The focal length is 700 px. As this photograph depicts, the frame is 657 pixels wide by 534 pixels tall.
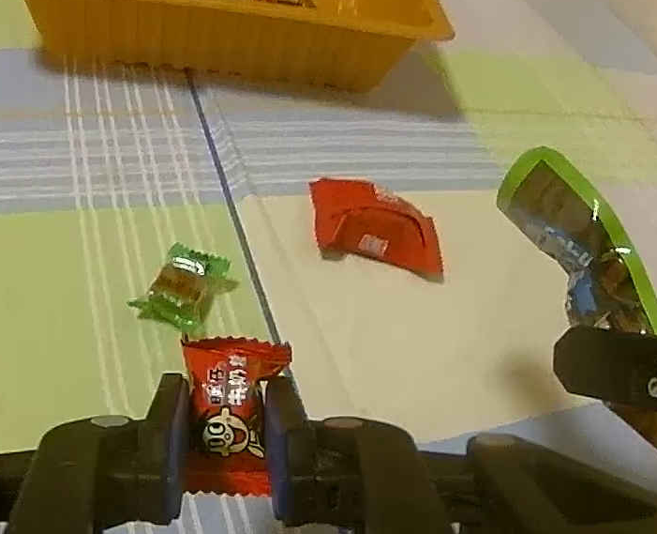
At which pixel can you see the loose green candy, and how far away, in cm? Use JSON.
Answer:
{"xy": [184, 288], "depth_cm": 29.6}

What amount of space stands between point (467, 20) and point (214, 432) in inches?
19.78

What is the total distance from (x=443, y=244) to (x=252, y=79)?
16.3cm

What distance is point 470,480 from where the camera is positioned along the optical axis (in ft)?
0.310

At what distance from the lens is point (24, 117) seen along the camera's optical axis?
35.8 centimetres

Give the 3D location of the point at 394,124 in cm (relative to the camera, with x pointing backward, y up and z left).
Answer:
(-43.3, 8.8, -4.2)

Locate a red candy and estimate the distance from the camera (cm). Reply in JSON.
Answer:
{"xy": [232, 410], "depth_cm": 14.8}

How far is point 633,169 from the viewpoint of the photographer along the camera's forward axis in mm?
473

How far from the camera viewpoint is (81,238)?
314mm

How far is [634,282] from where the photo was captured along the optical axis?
18.5 cm

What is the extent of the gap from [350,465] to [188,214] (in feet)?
0.854

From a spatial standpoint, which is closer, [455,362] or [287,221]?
[455,362]

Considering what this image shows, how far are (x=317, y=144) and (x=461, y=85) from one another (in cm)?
14.5

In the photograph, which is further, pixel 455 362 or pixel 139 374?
pixel 455 362

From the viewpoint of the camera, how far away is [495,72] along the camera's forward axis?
1.677ft

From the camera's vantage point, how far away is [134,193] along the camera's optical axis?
0.343 meters

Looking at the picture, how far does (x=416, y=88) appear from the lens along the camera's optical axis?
1.535ft

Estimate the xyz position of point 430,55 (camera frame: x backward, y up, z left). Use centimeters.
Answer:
(-50.3, 15.5, -7.8)

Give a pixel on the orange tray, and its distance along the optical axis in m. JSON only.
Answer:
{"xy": [156, 2], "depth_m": 0.357}

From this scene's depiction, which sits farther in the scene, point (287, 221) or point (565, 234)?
point (287, 221)
